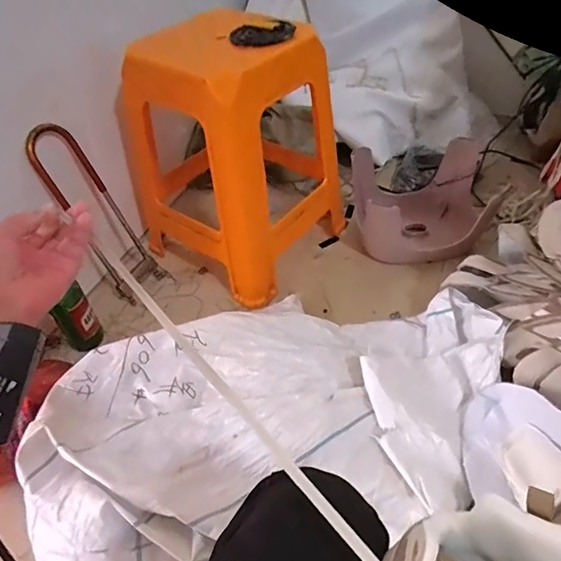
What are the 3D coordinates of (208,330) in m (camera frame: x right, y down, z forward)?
(-0.123, 0.084, 0.780)

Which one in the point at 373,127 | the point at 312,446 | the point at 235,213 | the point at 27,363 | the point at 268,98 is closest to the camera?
the point at 27,363

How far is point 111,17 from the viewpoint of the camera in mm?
1006

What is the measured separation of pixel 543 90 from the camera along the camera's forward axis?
44.85 inches

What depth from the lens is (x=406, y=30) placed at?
4.203 feet

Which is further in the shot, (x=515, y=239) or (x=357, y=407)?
(x=515, y=239)

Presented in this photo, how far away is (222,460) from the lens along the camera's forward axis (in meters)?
0.66

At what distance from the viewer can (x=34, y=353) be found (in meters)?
0.28

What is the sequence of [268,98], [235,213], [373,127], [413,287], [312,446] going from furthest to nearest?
[373,127]
[413,287]
[235,213]
[268,98]
[312,446]

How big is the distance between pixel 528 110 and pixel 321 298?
74.0cm

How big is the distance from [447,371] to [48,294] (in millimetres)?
669

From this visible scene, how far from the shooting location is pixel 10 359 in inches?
10.60

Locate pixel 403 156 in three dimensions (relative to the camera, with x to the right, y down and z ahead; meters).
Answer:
(0.348, -0.350, 1.302)

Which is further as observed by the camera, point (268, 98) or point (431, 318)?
point (431, 318)

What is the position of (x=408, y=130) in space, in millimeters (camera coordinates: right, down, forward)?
(343, -402, 1233)

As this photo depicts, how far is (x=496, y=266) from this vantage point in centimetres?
83.8

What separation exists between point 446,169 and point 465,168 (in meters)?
0.04

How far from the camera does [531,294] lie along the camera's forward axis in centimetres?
80.2

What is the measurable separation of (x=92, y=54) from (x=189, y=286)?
52.4cm

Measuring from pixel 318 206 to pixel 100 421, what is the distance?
1.991ft

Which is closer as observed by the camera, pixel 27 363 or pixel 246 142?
pixel 27 363

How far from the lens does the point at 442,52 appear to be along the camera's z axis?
1273 millimetres

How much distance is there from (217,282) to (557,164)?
0.77 m
